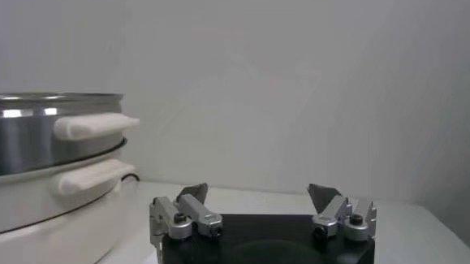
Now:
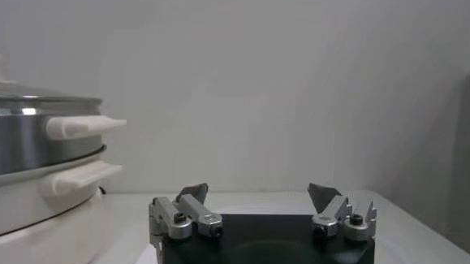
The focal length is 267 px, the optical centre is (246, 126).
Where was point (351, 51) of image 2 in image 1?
[406, 42]
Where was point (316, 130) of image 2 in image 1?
[356, 132]
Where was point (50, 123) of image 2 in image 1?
[57, 125]
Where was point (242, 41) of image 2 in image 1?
[278, 31]
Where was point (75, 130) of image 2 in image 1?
[80, 132]
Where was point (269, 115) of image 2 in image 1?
[303, 113]
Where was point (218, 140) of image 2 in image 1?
[248, 136]
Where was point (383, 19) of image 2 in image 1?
[454, 3]
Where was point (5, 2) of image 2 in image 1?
out of view
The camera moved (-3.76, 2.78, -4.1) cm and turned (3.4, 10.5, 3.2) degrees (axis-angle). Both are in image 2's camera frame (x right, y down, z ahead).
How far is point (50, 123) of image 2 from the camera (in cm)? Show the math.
Match in image 1: (57, 125)
Lens distortion: small
Corrected for the turn = (57, 125) rotated by (-3.4, -10.5, -3.2) degrees = (-28, 156)
Parallax in x = -28 - 50 = -78 px
Pixels from centre = -28 - 246 = -274 px
Depth = (focal length × move right - pixels from centre × move ahead) / parallax = (267 × (-3.76) - (-274) × (-4.1)) / (-78) = (-1003.92 - 1123.4) / (-78) = -2127.32 / (-78) = 27.3 cm
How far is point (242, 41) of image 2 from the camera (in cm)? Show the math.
Match in image 1: (278, 31)
Lens distortion: small
Corrected for the turn = (278, 31) rotated by (-3.4, -10.5, -3.2) degrees = (224, 49)
Parallax in x = 224 - 242 = -18 px
Pixels from centre = 224 - 246 = -22 px
Depth = (focal length × move right - pixels from centre × move ahead) / parallax = (267 × (-3.76) - (-22) × (-4.1)) / (-18) = (-1003.92 - 90.2) / (-18) = -1094.12 / (-18) = 60.8 cm
